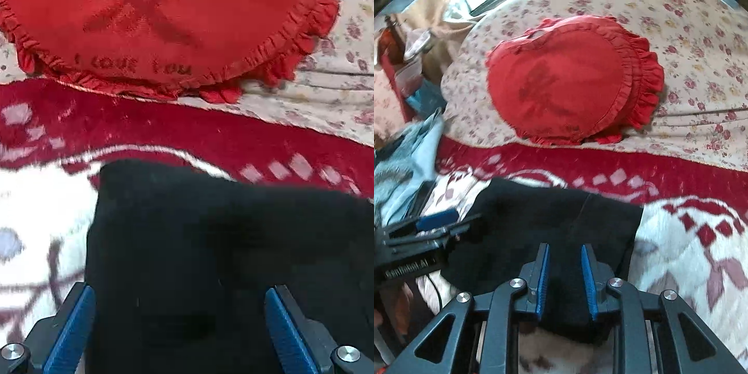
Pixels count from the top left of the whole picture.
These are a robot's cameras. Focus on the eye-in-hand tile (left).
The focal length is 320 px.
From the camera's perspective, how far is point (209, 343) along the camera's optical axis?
138mm

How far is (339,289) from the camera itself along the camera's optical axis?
16.5 centimetres

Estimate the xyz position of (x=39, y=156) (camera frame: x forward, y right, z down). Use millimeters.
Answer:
(230, -114, -25)

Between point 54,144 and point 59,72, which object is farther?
point 59,72

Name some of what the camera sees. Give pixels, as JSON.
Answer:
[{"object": "black pants", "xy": [235, 269]}]

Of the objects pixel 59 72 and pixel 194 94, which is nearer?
pixel 59 72

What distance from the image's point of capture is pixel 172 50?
12.85 inches

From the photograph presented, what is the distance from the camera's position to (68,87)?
0.307m

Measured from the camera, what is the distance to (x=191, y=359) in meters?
0.133

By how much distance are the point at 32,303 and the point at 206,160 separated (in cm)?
17.2

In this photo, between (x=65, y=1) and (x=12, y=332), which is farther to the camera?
(x=65, y=1)

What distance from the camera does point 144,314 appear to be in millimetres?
139

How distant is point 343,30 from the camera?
1.332 feet

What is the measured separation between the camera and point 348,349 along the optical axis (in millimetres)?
72

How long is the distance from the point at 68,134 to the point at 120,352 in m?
0.186

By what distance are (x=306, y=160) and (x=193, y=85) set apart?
16.2 centimetres

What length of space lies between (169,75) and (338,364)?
1.109 ft

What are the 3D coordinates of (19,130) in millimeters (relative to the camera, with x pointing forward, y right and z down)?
(240, -140, -50)
